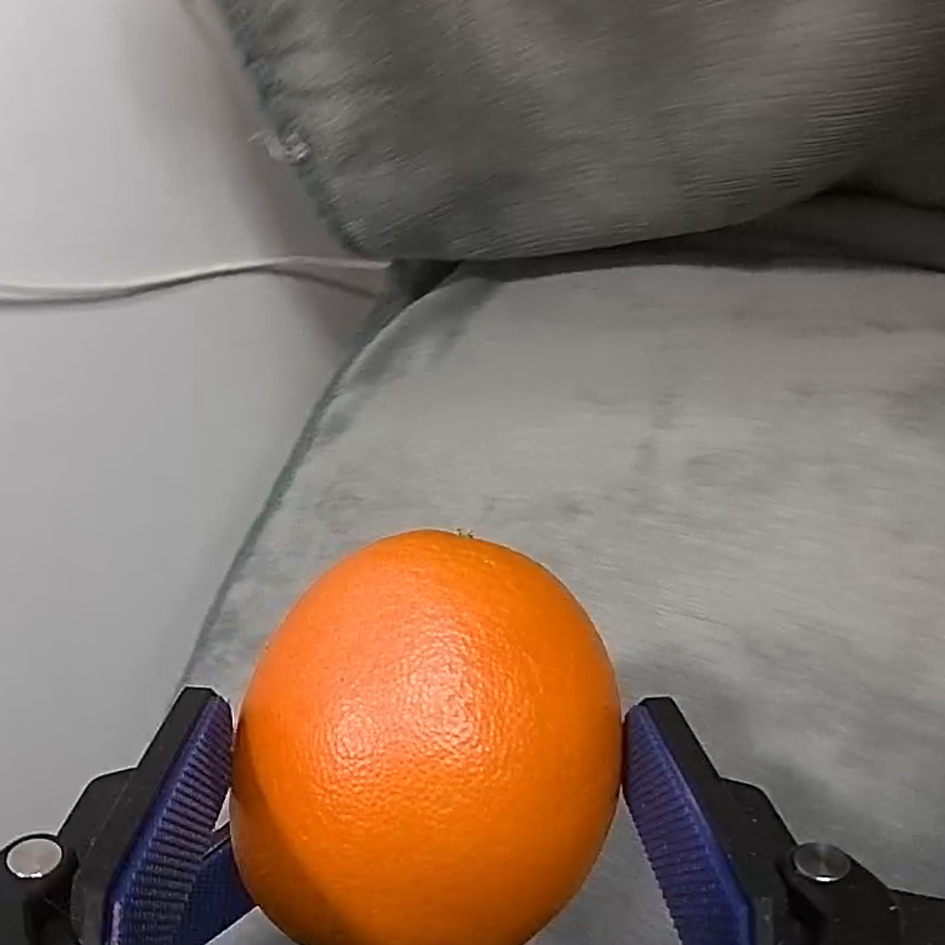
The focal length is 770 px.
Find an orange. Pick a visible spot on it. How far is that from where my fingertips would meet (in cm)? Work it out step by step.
Where the fingertips would meet: at (425, 725), depth ≈ 12.9 cm
Orange: at (429, 713), depth ≈ 9.9 cm
Forward = object depth − fingertip depth = 9.9 − 12.9 = -3.0 cm
Right of the fingertips ≈ 0.0 cm
Down from the fingertips ≈ -1.0 cm
Total distance = √(forward² + right² + down²) = √((-3.0)² + 0.0² + (-1.0)²) = 3.2 cm
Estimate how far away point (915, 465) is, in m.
0.170
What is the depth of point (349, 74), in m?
0.236
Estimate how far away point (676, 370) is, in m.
0.234
